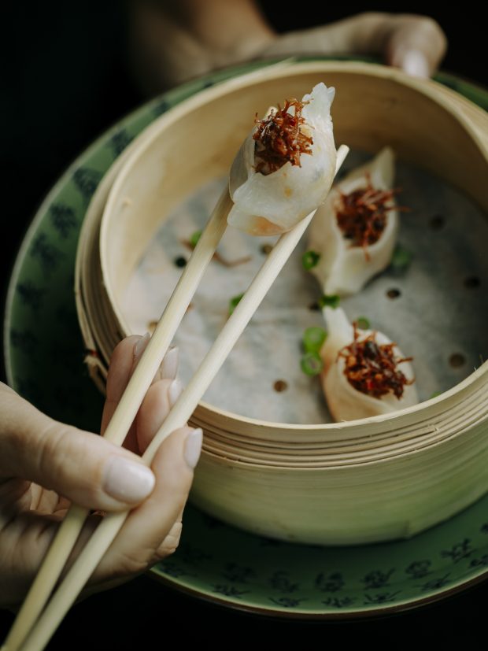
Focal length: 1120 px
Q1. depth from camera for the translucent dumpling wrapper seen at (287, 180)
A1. ~34.8 cm.

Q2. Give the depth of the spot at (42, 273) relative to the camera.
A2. ~44.8 cm.

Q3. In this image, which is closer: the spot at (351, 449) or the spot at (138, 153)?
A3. The spot at (351, 449).

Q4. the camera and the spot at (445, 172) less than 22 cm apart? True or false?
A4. False.

